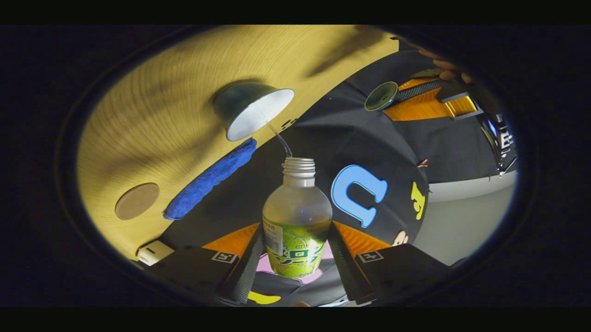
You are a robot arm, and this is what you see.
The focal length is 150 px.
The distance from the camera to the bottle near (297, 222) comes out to 11 centimeters.
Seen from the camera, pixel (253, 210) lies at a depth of 48 centimeters.
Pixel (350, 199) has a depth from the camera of 57 centimeters.
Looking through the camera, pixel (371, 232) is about 55 centimeters away.
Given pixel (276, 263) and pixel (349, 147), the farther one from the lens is pixel (349, 147).
